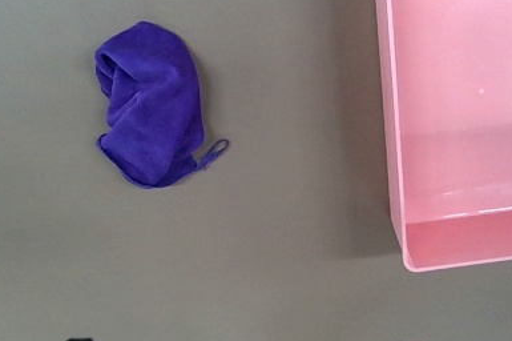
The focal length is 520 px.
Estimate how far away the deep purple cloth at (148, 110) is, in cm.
56.0
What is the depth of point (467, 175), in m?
0.610
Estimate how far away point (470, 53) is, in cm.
57.0
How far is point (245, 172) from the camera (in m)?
0.606
